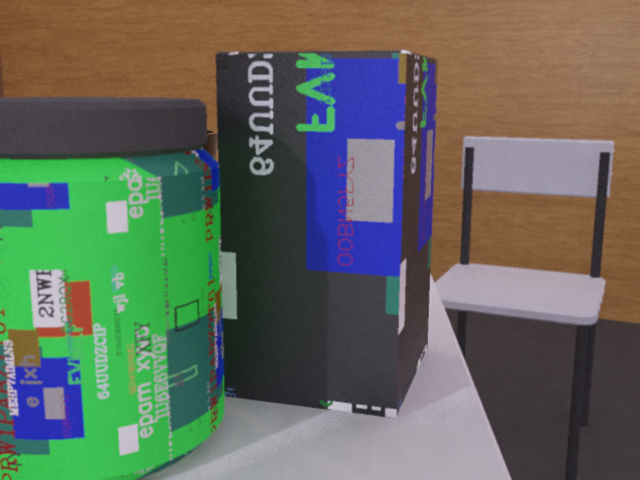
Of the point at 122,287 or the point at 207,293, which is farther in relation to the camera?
the point at 207,293

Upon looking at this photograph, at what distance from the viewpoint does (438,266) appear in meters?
3.521

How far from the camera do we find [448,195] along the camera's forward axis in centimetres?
343.8

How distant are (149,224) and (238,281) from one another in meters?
0.069

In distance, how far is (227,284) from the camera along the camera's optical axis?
0.265 meters

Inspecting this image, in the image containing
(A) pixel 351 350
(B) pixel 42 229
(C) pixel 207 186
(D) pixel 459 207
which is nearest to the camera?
(B) pixel 42 229

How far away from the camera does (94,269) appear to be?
7.64 inches

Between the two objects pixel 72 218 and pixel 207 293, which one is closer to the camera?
pixel 72 218

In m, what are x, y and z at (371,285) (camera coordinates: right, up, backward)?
(0.017, -0.015, -0.250)

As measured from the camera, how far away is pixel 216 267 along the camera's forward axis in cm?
23.0

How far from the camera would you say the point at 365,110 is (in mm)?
239

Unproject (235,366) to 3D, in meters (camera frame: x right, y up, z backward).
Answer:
(-0.031, -0.046, -0.271)

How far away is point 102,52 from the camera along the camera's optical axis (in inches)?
160.33

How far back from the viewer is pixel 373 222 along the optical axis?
0.246 metres

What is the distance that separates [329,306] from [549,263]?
3221mm

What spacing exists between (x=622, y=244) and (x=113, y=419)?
3.261 metres

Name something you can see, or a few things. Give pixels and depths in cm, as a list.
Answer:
- box [325,225]: 25.0 cm

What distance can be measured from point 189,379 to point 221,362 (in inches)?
0.89
